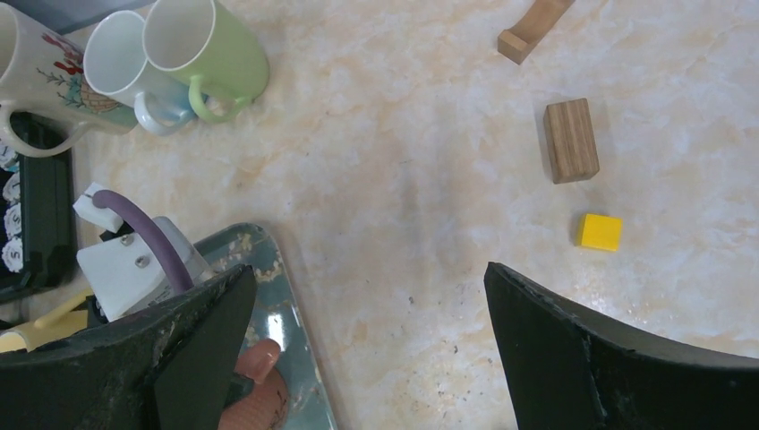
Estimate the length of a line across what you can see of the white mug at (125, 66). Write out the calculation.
Physical size ≈ 13.5 cm
Edges: (98, 24), (169, 133)
Apparent size = sqrt((169 - 98)^2 + (133 - 24)^2) = 130 px
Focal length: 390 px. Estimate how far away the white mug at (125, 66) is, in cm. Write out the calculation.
Distance = focal length * physical size / apparent size = 390 * 13.5 / 130 = 40.5 cm
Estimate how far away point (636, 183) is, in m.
0.31
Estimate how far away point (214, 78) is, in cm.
35.7
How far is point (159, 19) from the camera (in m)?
0.36
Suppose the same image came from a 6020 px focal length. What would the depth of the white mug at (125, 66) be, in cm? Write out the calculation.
Distance = focal length * physical size / apparent size = 6020 * 13.5 / 130 = 625.2 cm
